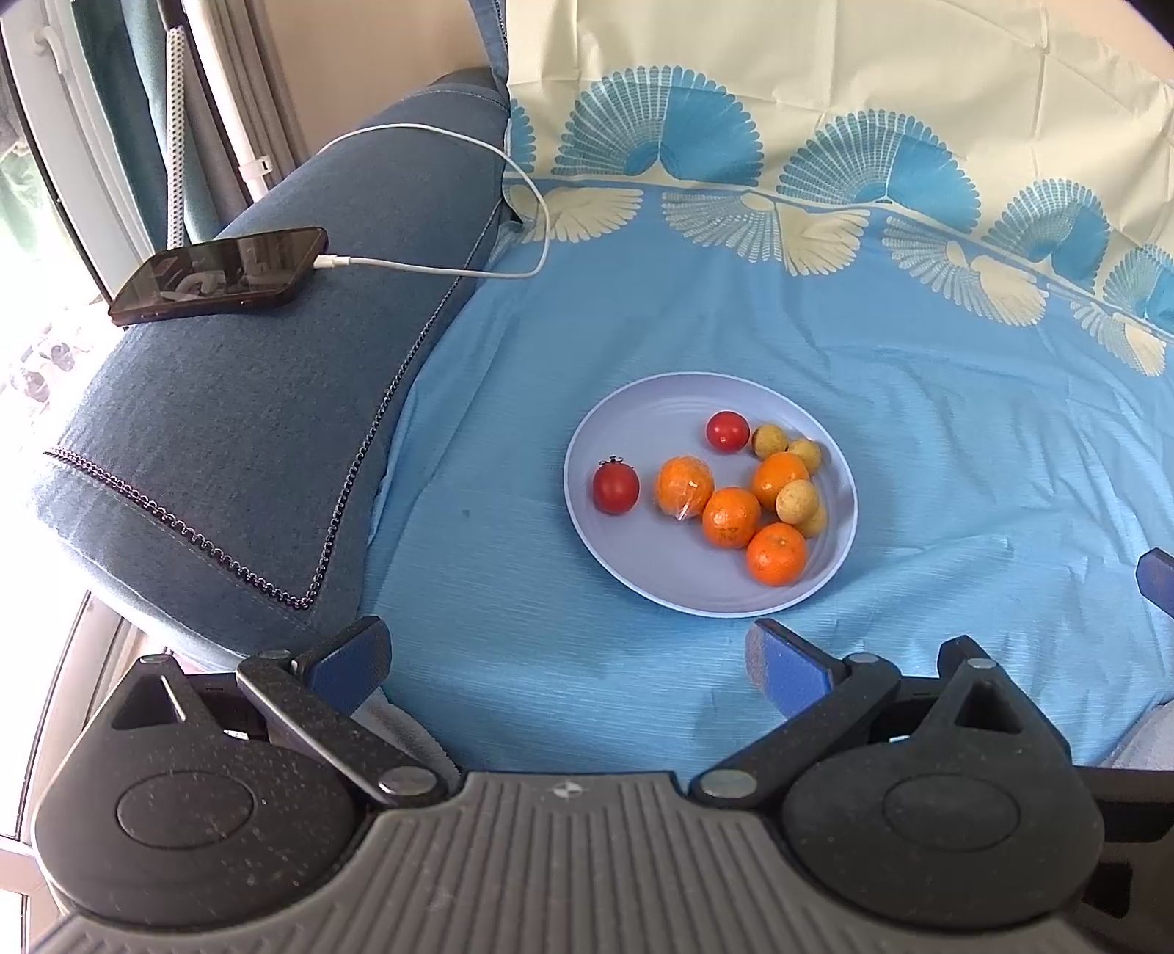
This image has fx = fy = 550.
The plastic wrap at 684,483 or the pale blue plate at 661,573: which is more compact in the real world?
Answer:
the plastic wrap
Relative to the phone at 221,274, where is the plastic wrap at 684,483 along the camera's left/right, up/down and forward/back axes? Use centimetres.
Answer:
29.1 cm right; 13.3 cm down; 5.5 cm forward
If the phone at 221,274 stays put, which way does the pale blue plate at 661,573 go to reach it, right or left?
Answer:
left
